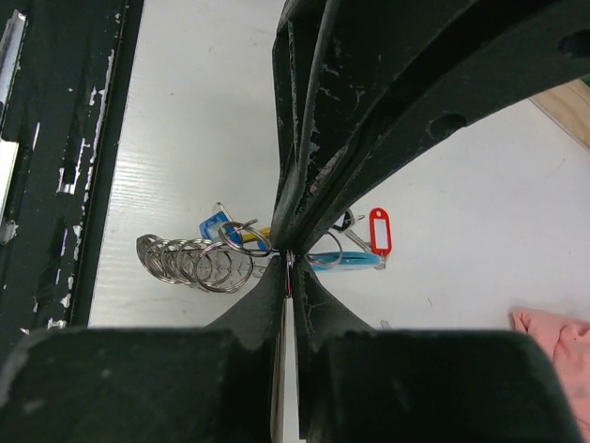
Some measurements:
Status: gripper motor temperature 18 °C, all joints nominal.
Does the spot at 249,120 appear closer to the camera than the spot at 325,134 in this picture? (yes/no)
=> no
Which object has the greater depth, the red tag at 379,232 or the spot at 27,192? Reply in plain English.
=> I think the red tag at 379,232.
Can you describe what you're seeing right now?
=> I see my dark gripper over a white surface, with a metal coil, some small colourful tags and a piece of pink fabric nearby.
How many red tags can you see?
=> I can see one red tag.
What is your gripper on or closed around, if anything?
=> Apparently a coiled metal wire or ring.
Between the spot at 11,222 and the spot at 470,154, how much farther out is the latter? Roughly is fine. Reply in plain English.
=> 18 centimetres farther.
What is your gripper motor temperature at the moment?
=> 18 °C.
